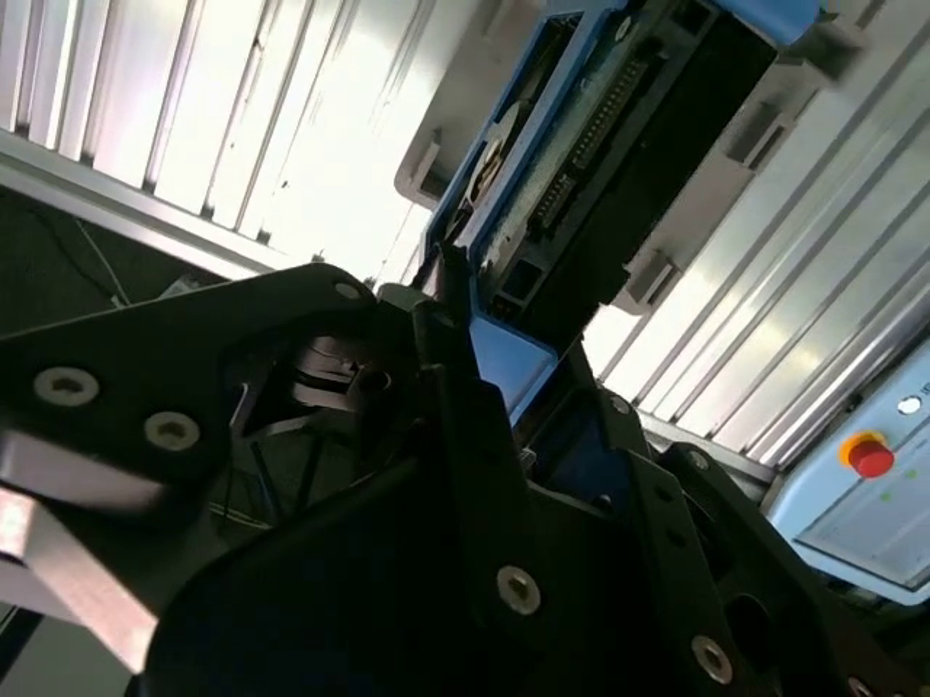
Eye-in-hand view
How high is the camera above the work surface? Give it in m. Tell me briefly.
The camera is at 0.392 m.
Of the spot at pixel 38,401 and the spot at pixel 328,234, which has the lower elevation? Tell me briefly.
It's the spot at pixel 328,234.
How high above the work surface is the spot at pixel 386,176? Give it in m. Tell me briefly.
Its height is 0.000 m.
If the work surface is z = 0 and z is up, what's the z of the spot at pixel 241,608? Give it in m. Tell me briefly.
Its height is 0.354 m.
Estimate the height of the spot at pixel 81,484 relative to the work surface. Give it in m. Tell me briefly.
It's 0.346 m up.
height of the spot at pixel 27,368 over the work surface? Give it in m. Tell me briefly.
It's 0.336 m up.
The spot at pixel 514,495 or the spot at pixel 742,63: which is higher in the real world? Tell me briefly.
It's the spot at pixel 514,495.
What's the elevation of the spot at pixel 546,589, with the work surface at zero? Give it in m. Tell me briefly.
Its height is 0.349 m.
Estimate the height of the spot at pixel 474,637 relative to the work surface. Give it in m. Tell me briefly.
It's 0.355 m up.
